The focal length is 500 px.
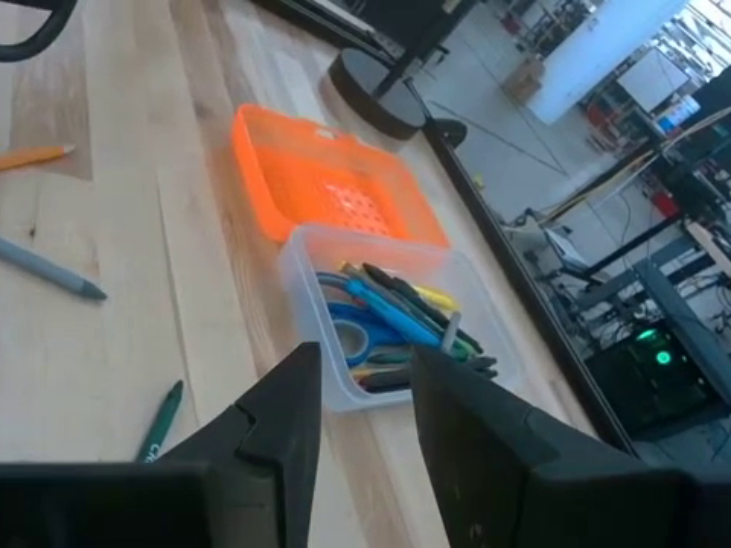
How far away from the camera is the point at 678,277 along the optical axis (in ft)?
10.043

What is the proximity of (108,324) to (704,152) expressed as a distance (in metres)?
3.225

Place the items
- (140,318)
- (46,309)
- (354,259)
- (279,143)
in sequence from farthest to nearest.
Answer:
1. (279,143)
2. (354,259)
3. (140,318)
4. (46,309)

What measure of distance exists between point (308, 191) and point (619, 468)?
410 millimetres

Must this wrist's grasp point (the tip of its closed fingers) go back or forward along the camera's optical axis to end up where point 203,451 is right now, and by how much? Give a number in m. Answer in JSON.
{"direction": "back", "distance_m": 0.050}

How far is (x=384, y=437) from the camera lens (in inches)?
13.20

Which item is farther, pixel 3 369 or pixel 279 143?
pixel 279 143

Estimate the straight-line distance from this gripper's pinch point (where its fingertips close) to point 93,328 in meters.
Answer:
0.194

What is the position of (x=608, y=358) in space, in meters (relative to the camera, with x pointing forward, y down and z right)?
(2.818, 0.463, 1.321)

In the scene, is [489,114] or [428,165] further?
[489,114]

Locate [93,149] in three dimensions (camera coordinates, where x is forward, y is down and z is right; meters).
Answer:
(0.313, -0.082, -0.180)

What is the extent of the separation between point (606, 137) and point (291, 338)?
192.62 inches

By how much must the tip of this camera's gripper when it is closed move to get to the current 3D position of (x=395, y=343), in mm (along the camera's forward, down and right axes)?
(270, 33, 21)

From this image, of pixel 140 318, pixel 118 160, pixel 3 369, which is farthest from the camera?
pixel 118 160

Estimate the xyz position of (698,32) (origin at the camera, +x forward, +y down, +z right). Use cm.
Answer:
(426.8, -197.1, 270.0)

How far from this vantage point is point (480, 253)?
0.635m

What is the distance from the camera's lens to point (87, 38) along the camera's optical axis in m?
0.376

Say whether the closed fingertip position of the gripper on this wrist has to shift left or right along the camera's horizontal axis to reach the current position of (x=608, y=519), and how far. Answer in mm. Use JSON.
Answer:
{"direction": "right", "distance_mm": 21}

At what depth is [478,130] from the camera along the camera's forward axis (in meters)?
4.181

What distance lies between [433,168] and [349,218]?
10.92 inches

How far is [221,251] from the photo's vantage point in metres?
0.336

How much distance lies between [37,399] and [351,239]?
0.778ft

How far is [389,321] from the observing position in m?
0.378

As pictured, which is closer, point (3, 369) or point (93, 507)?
point (93, 507)

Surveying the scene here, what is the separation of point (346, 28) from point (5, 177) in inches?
25.06

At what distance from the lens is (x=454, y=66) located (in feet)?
15.859

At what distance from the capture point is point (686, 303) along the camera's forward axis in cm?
283.6
